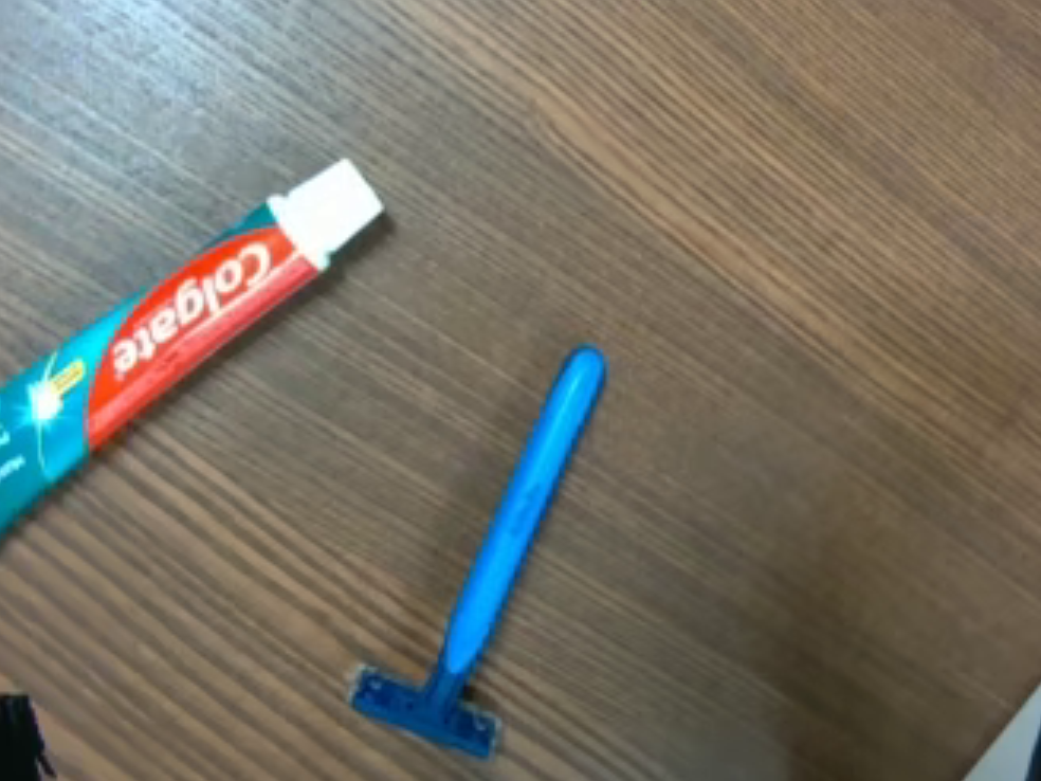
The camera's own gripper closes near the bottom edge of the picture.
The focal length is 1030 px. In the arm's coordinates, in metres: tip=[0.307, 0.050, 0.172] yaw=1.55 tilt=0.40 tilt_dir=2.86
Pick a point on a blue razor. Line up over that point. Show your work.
Blue razor: pixel (512, 541)
Going straight down, the gripper lands at: (460, 459)
Offset right in the picture ≈ 0.013 m
Offset up in the picture ≈ -0.020 m
Picture right, in the arm's axes = (cos(yaw), sin(yaw)) = (cos(1.55), sin(1.55)) = (0.021, 1.000)
Picture up, in the arm's axes = (-sin(yaw), cos(yaw)) = (-1.000, 0.021)
Move = offset right × picture right + offset up × picture up = 0.013 × (0.021, 1.000) + (-0.020) × (-1.000, 0.021) = (0.020, 0.013) m
New position = tip + move = (0.307, 0.050) + (0.020, 0.013) = (0.327, 0.063) m
Distance to move = √(0.020² + 0.013²) = 0.024 m
Lined up already (within 0.02 m)? 0.024 ≥ 0.02, so no
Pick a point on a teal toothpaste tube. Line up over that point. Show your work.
Teal toothpaste tube: pixel (128, 357)
Going straight down, the gripper lands at: (460, 459)
Offset right in the picture ≈ -0.082 m
Offset up in the picture ≈ 0.028 m
Picture right, in the arm's axes = (cos(yaw), sin(yaw)) = (cos(1.55), sin(1.55)) = (0.021, 1.000)
Picture up, in the arm's axes = (-sin(yaw), cos(yaw)) = (-1.000, 0.021)
Move = offset right × picture right + offset up × picture up = -0.082 × (0.021, 1.000) + 0.028 × (-1.000, 0.021) = (-0.030, -0.081) m
New position = tip + move = (0.307, 0.050) + (-0.030, -0.081) = (0.277, -0.031) m
Distance to move = √((-0.030)² + (-0.081)²) = 0.086 m
Lined up already (within 0.02 m)? 0.086 ≥ 0.02, so no
